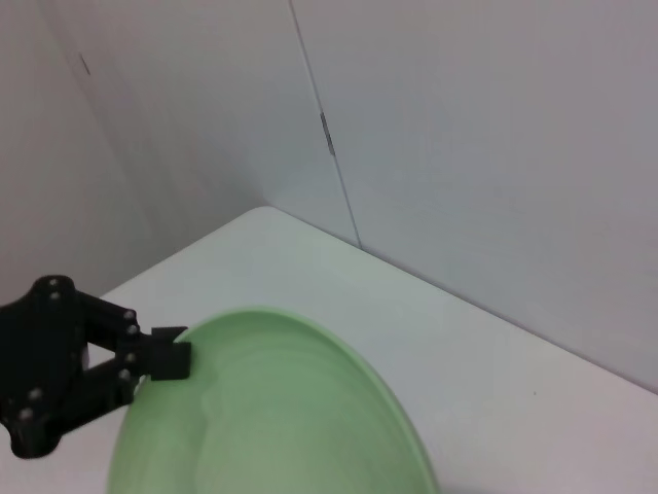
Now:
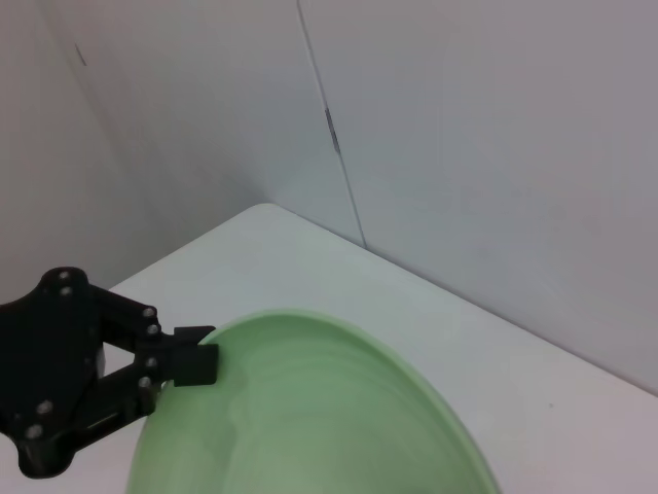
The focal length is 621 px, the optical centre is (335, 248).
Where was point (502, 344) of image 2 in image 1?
[490, 337]
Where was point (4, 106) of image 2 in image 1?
[8, 114]
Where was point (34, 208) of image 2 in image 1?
[37, 213]
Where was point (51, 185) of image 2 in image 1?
[54, 191]
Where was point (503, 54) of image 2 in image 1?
[485, 58]
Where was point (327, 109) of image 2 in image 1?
[322, 113]
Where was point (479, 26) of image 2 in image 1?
[463, 32]
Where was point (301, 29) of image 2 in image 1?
[297, 37]
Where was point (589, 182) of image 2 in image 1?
[568, 179]
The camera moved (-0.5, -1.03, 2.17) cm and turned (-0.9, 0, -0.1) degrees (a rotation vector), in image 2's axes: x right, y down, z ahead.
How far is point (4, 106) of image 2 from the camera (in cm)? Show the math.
Same point in image 1: (8, 114)
Lens distortion: small
Without the rotation = (8, 114) rotated by (0.9, 0, 0.1) degrees = (7, 103)
Shift in x = 7 - 4 = 3 px, too small to triangulate
Depth ≈ 114.7 cm
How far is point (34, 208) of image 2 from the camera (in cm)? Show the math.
Same point in image 1: (37, 213)
Lens distortion: small
Without the rotation = (37, 213) rotated by (0.9, 0, 0.1) degrees = (37, 203)
Shift in y = 203 - 208 = -5 px, too small to triangulate
Depth ≈ 123.1 cm
